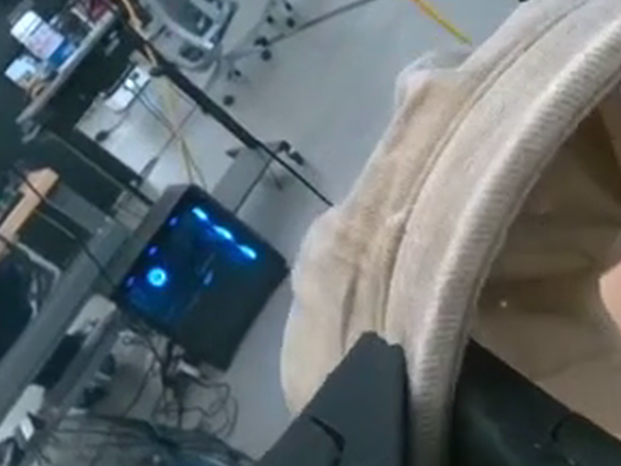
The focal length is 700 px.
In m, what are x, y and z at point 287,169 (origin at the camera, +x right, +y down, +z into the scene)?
(-0.098, -0.289, 3.189)

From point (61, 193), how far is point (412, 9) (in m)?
1.88

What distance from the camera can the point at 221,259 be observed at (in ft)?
8.13

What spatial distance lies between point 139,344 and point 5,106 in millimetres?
1044

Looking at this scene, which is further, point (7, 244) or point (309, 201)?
point (309, 201)

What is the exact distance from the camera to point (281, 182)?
3.19 metres

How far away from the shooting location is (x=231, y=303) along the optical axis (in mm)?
2481

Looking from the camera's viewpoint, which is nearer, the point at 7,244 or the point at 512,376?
the point at 512,376

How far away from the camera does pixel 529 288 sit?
0.14 metres

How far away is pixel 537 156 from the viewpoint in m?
0.08

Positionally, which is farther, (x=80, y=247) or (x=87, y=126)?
(x=87, y=126)

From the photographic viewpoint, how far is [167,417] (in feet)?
8.14

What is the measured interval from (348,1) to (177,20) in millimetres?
1031

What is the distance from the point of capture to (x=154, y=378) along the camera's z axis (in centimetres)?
274.7

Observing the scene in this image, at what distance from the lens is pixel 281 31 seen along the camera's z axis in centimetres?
479.0

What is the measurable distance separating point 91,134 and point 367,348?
3193 mm

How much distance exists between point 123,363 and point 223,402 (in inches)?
35.89

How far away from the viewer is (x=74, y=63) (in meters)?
2.68

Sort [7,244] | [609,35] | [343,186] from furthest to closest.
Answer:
[343,186], [7,244], [609,35]

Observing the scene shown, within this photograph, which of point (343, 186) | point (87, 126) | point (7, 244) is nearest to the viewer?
point (7, 244)

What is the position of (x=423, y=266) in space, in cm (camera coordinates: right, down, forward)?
(1.5, 0.4, 9.3)

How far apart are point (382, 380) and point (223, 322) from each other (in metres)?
2.42

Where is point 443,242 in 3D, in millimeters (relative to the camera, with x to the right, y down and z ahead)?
(17, 1, 89)
